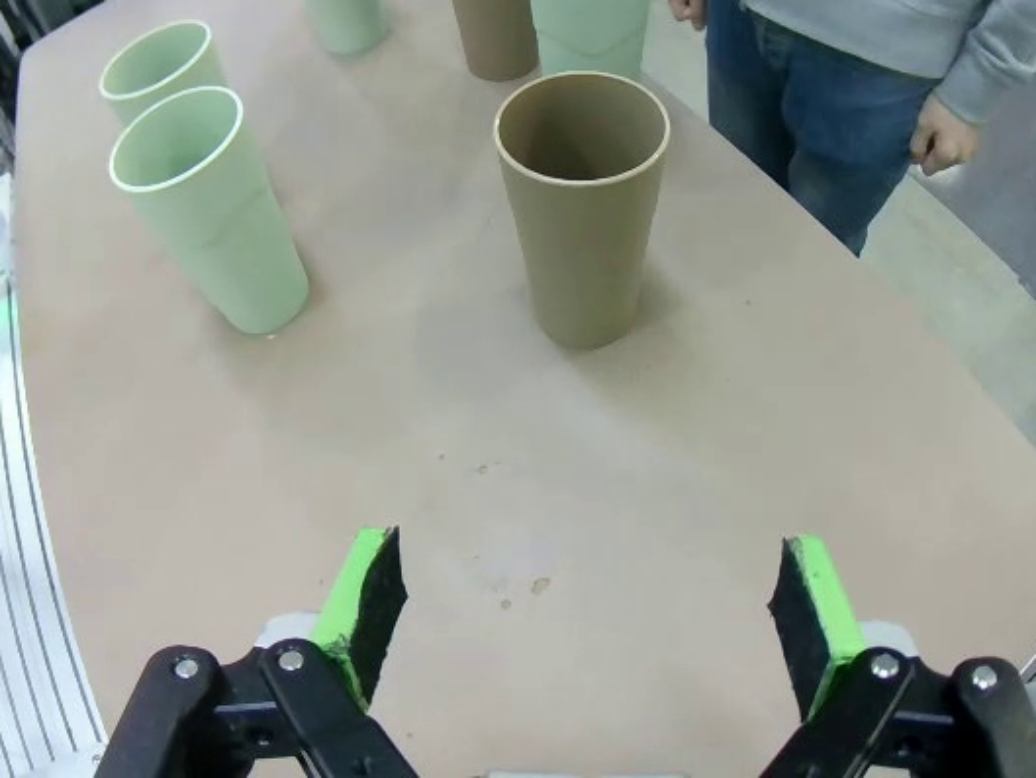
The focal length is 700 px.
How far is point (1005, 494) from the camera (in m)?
0.372
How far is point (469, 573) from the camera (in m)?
0.377
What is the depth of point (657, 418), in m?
0.422
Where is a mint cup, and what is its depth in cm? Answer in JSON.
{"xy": [210, 234], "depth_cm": 37.9}
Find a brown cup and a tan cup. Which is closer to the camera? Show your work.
Brown cup: at (496, 12), depth ≈ 54.6 cm
Tan cup: at (584, 136), depth ≈ 39.0 cm
Depths: 39.0 < 54.6
Closer: tan cup
